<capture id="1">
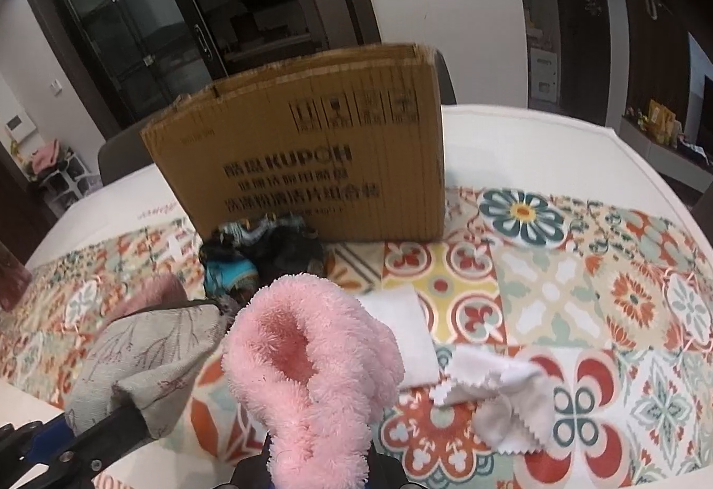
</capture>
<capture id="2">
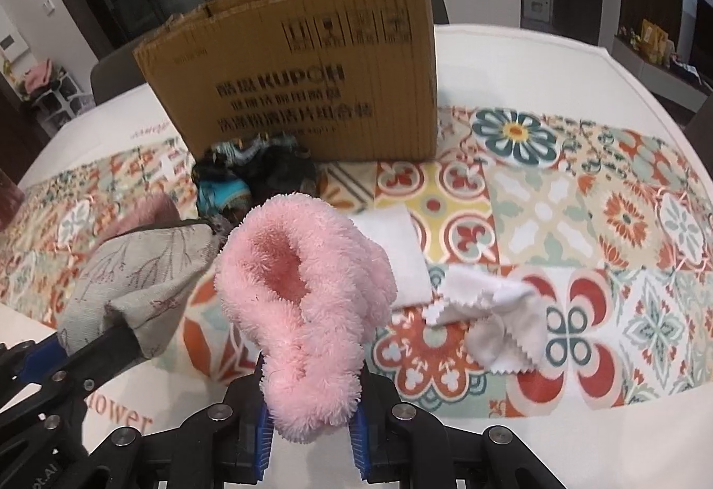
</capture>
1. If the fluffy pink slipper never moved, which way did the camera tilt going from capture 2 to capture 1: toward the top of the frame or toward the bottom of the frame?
toward the top of the frame
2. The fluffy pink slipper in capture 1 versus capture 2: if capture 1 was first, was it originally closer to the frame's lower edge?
yes
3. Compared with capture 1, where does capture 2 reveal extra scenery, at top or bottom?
bottom
